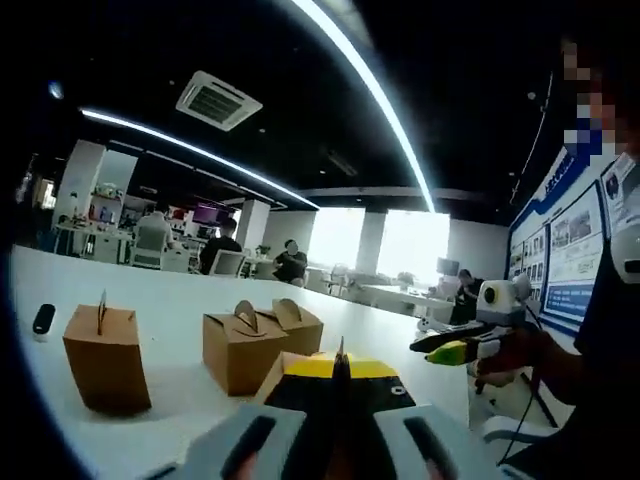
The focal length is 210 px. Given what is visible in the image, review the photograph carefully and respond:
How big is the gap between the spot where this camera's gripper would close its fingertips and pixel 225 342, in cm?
15.5

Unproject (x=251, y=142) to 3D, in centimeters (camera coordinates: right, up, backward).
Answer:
(-142.0, 194.0, -297.1)

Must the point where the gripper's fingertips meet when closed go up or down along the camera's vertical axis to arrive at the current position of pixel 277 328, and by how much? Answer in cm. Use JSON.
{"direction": "down", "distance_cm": 5.3}

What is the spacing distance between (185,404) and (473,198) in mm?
4518

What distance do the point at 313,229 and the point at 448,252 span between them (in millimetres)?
3545

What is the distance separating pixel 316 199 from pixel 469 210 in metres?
3.897

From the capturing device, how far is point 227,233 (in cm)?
218.5

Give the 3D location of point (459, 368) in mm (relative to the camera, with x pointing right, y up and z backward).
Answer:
(296, -266, -385)

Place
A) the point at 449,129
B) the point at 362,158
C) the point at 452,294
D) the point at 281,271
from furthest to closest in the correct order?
the point at 281,271
the point at 362,158
the point at 452,294
the point at 449,129

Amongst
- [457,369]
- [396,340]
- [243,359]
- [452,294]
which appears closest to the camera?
[243,359]

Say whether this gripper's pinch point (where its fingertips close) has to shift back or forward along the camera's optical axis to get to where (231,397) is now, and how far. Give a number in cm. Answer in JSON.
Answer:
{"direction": "forward", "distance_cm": 7.4}

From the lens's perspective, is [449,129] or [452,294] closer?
[449,129]

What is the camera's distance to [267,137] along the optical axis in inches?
111.47

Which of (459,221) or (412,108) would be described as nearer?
(412,108)

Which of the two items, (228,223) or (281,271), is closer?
(228,223)

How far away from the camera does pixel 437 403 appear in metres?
0.249

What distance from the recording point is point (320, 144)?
9.847 ft

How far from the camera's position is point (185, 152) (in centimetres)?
310.1

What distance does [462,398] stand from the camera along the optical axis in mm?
255

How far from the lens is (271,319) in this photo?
1.051 feet

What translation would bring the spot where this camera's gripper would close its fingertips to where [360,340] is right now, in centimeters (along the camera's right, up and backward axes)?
(7.1, -17.5, -41.0)

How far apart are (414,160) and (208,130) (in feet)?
10.578

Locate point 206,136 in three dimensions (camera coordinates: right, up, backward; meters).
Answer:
(-2.188, 2.046, -2.630)

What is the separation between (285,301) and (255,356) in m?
0.141

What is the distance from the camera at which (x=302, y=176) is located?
4360 millimetres

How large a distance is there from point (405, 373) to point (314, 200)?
551.8 centimetres

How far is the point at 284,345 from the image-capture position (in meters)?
0.269
